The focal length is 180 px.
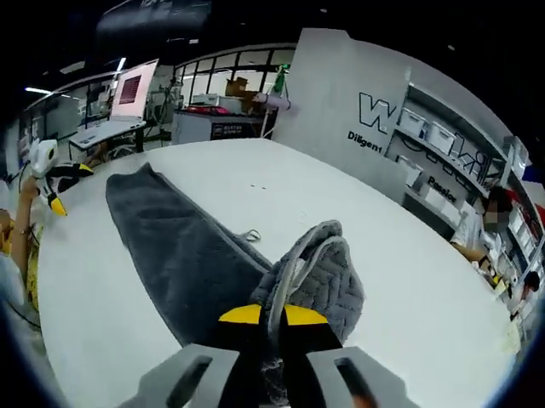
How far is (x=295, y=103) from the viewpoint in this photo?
2338mm

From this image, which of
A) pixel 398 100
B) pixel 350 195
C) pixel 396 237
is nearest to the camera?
pixel 396 237

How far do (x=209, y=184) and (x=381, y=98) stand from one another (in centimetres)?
272.7

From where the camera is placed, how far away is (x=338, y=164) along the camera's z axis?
100.07 inches

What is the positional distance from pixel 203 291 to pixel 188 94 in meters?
6.146

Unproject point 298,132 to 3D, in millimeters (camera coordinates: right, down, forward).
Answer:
(389, -1329, 2540)

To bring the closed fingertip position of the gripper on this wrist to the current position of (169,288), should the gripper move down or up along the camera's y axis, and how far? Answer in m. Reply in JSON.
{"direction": "down", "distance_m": 0.034}

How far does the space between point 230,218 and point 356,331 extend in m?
0.306

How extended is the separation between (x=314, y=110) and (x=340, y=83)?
0.609 m

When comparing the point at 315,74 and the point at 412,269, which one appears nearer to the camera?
the point at 412,269

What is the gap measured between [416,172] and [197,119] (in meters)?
2.780

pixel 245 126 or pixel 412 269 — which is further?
pixel 245 126

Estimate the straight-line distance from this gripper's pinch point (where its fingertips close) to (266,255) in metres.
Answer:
0.172

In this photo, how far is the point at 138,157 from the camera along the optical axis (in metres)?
0.499

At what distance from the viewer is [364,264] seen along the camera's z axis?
334 mm

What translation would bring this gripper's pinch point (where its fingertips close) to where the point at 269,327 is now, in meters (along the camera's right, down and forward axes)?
(-0.014, 0.009, -0.037)

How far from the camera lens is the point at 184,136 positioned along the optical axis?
2.222m

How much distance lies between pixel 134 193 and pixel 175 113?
2665 millimetres

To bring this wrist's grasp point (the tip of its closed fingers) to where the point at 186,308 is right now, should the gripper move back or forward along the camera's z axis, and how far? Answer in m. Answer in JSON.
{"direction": "forward", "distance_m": 0.046}

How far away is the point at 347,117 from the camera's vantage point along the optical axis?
217.2cm

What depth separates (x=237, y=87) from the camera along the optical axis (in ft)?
7.135

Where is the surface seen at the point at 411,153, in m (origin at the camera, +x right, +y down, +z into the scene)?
(1.973, -0.919, 1.872)

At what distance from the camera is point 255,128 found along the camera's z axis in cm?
243.0

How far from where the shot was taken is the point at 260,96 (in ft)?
6.103

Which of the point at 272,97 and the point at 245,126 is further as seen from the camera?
the point at 245,126

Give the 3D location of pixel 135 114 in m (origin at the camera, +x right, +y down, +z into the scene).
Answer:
(-0.489, -0.369, 0.415)

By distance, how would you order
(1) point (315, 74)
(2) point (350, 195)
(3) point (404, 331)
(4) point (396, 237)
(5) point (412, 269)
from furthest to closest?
1. (1) point (315, 74)
2. (2) point (350, 195)
3. (4) point (396, 237)
4. (5) point (412, 269)
5. (3) point (404, 331)
